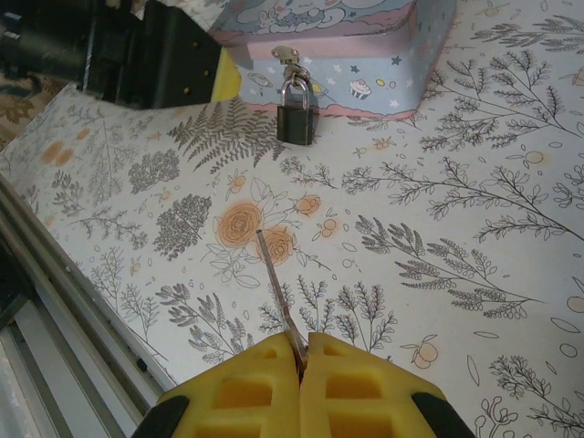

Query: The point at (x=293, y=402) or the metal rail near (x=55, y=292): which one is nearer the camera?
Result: point at (x=293, y=402)
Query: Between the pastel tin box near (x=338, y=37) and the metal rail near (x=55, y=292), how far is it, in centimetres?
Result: 33.0
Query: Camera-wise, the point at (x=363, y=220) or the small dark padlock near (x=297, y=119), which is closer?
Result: point at (x=363, y=220)
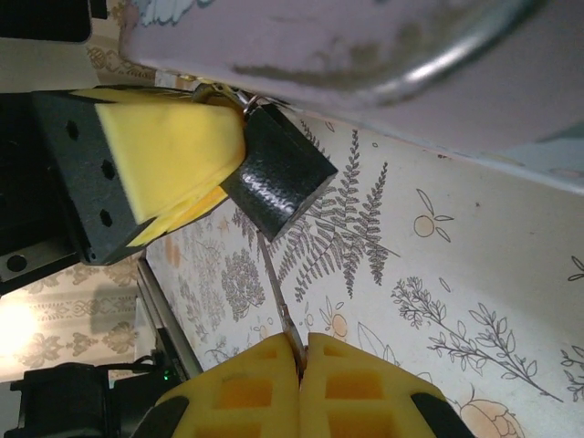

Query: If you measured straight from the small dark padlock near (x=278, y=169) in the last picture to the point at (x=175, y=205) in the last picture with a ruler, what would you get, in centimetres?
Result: 3.2
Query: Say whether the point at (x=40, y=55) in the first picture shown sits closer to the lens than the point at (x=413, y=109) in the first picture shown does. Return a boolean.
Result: true
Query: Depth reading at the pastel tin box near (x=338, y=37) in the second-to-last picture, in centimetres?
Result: 22.5
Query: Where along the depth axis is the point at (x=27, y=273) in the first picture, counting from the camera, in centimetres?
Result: 36.2
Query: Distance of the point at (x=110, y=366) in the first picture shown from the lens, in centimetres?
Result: 26.5
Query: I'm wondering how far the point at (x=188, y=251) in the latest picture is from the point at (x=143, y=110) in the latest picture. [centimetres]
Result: 29.7
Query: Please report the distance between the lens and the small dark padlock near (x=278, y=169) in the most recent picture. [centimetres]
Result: 10.0
